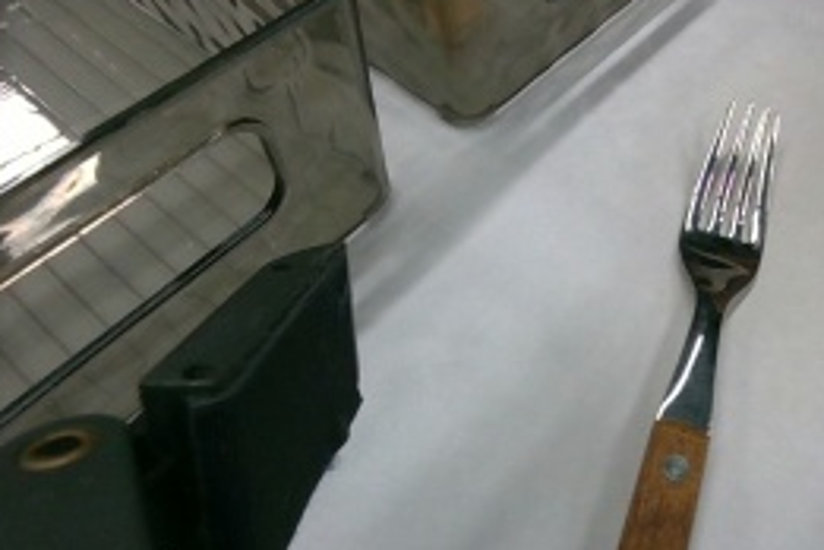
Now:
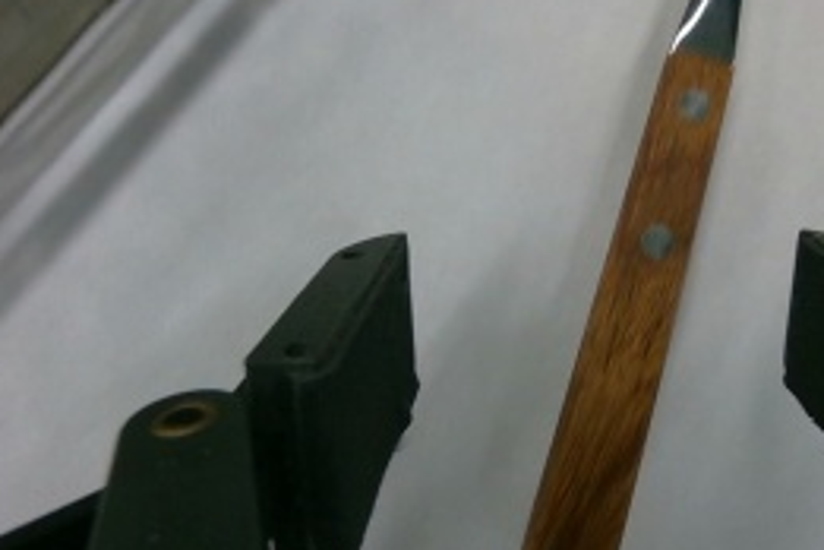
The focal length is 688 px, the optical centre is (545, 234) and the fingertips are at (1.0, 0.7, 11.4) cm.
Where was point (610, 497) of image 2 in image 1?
out of view
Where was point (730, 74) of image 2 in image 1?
[707, 439]
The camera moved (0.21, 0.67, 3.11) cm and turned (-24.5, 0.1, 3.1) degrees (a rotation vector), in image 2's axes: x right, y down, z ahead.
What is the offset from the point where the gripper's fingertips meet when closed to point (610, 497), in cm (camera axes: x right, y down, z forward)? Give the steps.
In image 1: out of view, so can't triangulate
Depth by eye ≈ 12.0 cm
Right of the camera = (x - centre x) * depth / focal length = (610 - 545) * 12.0 / 688 = 1.1 cm
Down from the camera = (y - centre y) * depth / focal length = (497 - 234) * 12.0 / 688 = 4.6 cm
From the fingertips = (right, down, depth) - fingertips = (1.1, 4.6, 12.0) - (1.0, 0.7, 11.4) = (0.1, 3.9, 0.6) cm
If I closed now, would that point be between the fingertips? no
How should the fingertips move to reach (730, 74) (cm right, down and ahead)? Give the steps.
In image 1: (707, 439)
Lens distortion: small
With the camera's turn undone = (707, 439) rotated by (24.5, -0.1, -3.1) degrees = (703, 130)
Shift in y = 130 - 74 = 56 px
Pixels from centre = 130 - 234 = -104 px
Depth = (focal length * move down - pixels from centre * move ahead) / shift = (688 * 0.67 - (-104) * 3.11) / 56 = (460.96 - (-323.44)) / 56 = 784.4 / 56 = 14.0 cm
Right of the camera = (x - centre x) * depth / focal length = (730 - 545) * 14.0 / 688 = 3.8 cm
Down from the camera = (y - centre y) * depth / focal length = (74 - 234) * 14.0 / 688 = -3.3 cm
From the fingertips = (right, down, depth) - fingertips = (3.8, -3.3, 14.0) - (1.0, 0.7, 11.4) = (2.8, -4.0, 2.6) cm
If I closed now, would that point be between the fingertips? no
